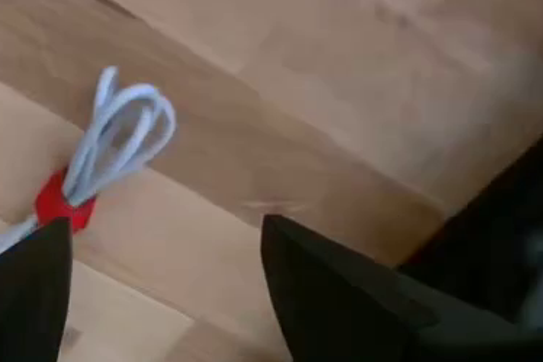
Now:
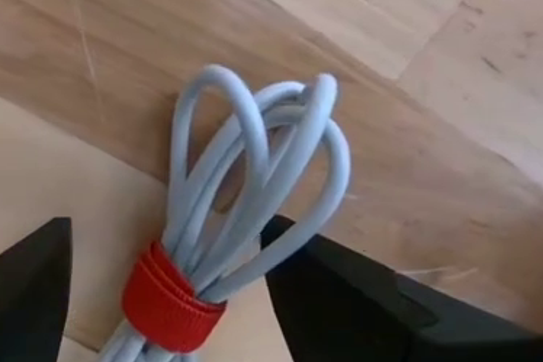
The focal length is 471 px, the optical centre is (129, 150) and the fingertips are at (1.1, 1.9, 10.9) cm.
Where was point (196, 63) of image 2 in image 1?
[110, 62]
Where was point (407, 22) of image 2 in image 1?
[237, 42]
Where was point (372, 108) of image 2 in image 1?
[221, 91]
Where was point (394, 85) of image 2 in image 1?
[234, 77]
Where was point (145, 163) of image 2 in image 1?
[80, 119]
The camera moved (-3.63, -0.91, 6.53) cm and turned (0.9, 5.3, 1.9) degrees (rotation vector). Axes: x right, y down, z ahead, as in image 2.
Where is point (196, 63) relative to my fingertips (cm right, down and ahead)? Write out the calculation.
In image 1: (110, 62)
Lens distortion: small
With the camera's turn undone = (110, 62) rotated by (-0.9, -5.3, -1.9) degrees = (63, 70)
Shift in x = 63 - 196 = -133 px
Pixels from centre = 63 - 129 = -66 px
Depth = (focal length · move right - pixels from centre · move ahead) / shift = (471 · (-3.63) - (-66) · 6.53) / (-133) = (-1709.73 - (-430.98)) / (-133) = -1278.75 / (-133) = 9.6 cm
Right of the camera = (x - centre x) · depth / focal length = (196 - 129) · 9.6 / 471 = 1.4 cm
Down from the camera = (y - centre y) · depth / focal length = (63 - 150) · 9.6 / 471 = -1.8 cm
From the fingertips = (right, down, depth) - fingertips = (1.4, -1.8, 9.6) - (1.1, 1.9, 10.9) = (0.3, -3.7, -1.3) cm
If I closed now, would that point be between the fingertips? no
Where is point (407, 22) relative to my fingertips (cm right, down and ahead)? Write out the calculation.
In image 1: (237, 42)
Lens distortion: small
With the camera's turn undone = (237, 42) rotated by (-0.9, -5.3, -1.9) degrees = (188, 49)
Shift in x = 188 - 407 = -219 px
Pixels from centre = 188 - 129 = 59 px
Depth = (focal length · move right - pixels from centre · move ahead) / shift = (471 · (-3.63) - 59 · 6.53) / (-219) = (-1709.73 - 385.27) / (-219) = -2095 / (-219) = 9.6 cm
Right of the camera = (x - centre x) · depth / focal length = (407 - 129) · 9.6 / 471 = 5.7 cm
Down from the camera = (y - centre y) · depth / focal length = (22 - 150) · 9.6 / 471 = -2.6 cm
From the fingertips = (right, down, depth) - fingertips = (5.7, -2.6, 9.6) - (1.1, 1.9, 10.9) = (4.6, -4.5, -1.3) cm
If I closed now, would that point be between the fingertips? no
